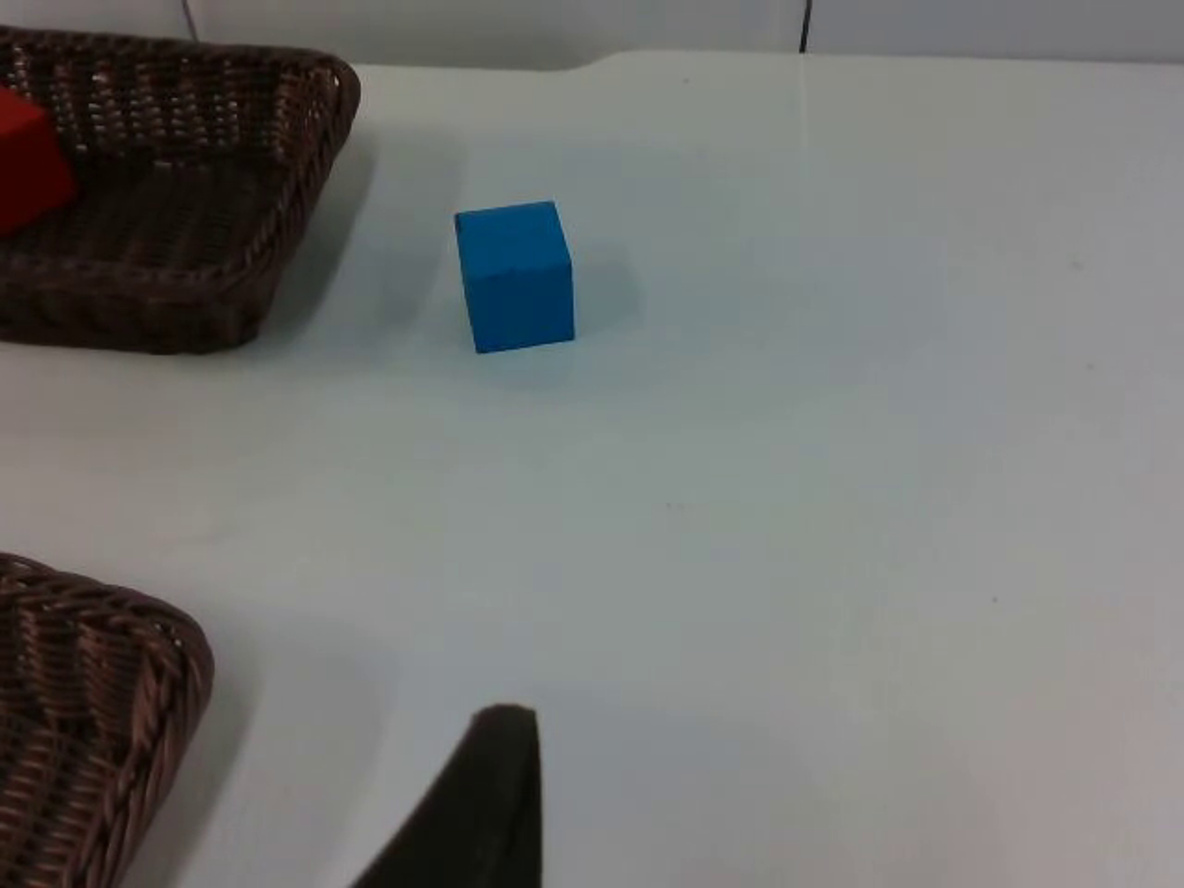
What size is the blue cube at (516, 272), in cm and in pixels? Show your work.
True span ≈ 6.6 cm
Edge pixels: (507, 208), (527, 345)
Apparent span = √((527 - 507)² + (345 - 208)²) = 138 px
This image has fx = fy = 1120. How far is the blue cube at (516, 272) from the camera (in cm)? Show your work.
Depth = focal length × true span / apparent span = 1120 × 6.6 / 138 = 53.6 cm
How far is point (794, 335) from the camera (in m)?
0.554
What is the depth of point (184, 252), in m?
0.573
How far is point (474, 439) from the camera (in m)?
0.513
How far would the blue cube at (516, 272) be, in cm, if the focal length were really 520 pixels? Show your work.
Depth = focal length × true span / apparent span = 520 × 6.6 / 138 = 24.9 cm
